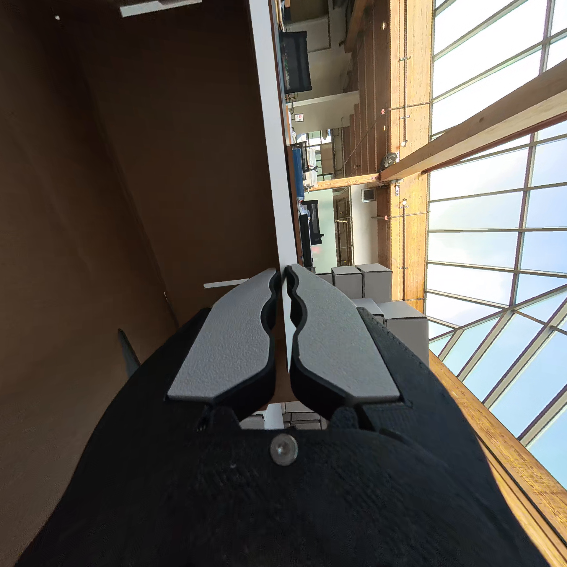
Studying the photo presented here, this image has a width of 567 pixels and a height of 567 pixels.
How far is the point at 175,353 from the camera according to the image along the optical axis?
76 millimetres

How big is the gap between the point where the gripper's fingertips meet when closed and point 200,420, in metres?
0.10

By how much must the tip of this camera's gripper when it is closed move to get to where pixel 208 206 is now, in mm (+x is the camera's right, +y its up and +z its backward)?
(-51, 44, -14)

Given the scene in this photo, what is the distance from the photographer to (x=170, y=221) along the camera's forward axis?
6.33 inches

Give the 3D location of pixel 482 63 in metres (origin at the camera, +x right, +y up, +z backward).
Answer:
(3.976, 4.395, -4.755)

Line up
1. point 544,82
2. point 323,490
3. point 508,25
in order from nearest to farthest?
point 323,490
point 544,82
point 508,25

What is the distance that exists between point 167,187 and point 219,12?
3.59 inches

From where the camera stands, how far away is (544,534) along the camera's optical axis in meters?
2.83

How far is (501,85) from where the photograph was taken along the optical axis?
4550 millimetres

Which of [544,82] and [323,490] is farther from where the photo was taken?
[544,82]

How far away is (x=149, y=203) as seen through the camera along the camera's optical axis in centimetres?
15.6

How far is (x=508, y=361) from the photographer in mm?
4786

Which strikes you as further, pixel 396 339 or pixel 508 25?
pixel 508 25

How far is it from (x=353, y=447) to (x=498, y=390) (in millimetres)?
6688

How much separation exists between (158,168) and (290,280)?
0.367ft

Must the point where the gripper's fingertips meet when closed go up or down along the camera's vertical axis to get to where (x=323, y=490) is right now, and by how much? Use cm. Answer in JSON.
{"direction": "down", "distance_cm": 4.6}

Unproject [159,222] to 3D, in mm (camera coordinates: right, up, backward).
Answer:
(-84, 41, -161)

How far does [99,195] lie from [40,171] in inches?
1.16

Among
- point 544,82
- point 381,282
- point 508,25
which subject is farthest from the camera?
point 508,25

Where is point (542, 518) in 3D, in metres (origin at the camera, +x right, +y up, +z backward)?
(3.256, -2.951, -2.992)

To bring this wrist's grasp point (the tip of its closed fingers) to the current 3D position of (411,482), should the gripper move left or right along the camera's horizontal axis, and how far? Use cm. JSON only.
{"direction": "right", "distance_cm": 2.4}

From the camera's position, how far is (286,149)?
1385 millimetres

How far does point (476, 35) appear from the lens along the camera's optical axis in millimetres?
4766

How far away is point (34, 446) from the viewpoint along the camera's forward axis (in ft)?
0.29

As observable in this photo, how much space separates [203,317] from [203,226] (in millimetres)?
93

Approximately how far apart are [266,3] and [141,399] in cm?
15.2

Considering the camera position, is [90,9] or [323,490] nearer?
[323,490]
